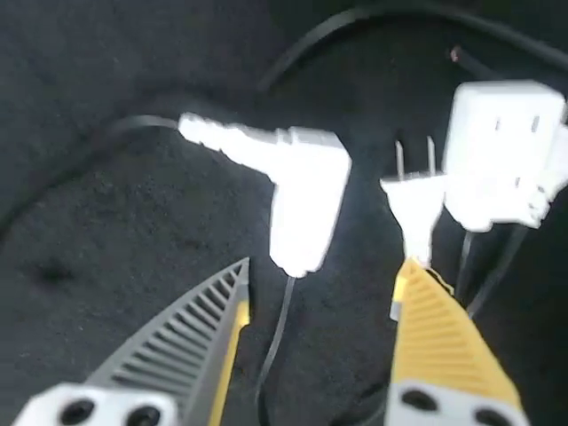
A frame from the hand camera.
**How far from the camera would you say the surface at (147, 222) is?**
The surface at (147, 222) sits about 17.5 centimetres away.

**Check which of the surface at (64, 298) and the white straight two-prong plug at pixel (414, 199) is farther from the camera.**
The surface at (64, 298) is further.

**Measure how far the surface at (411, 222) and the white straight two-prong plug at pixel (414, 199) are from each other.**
Close to 1.1 centimetres.

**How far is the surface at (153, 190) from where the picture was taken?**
Approximately 16.9 centimetres.

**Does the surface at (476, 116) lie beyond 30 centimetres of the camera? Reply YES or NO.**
NO

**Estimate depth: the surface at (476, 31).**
That's 14.2 centimetres.

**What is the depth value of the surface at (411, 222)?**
Depth: 16.1 centimetres.

